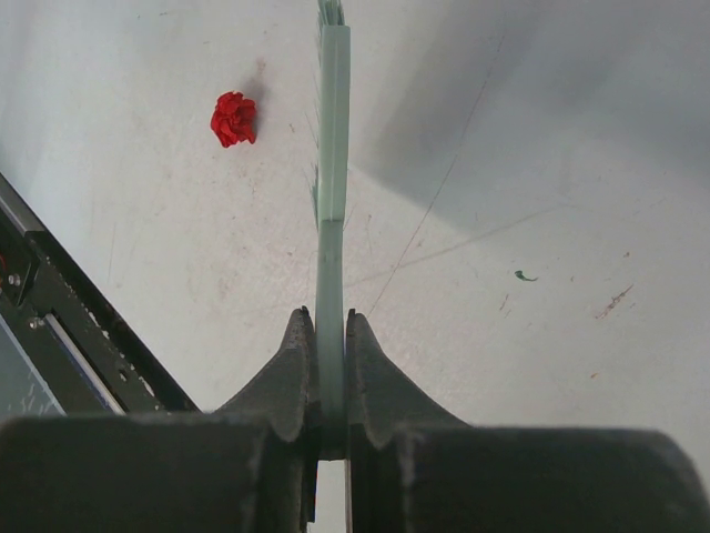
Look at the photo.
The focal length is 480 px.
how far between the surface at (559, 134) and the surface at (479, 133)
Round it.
4 cm.
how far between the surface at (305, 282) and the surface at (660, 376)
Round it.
22 cm.
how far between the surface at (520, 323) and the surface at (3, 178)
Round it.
61 cm.
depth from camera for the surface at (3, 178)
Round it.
56 cm.
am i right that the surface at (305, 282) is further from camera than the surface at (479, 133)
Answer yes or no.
Yes.
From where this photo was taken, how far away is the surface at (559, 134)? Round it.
26 cm.
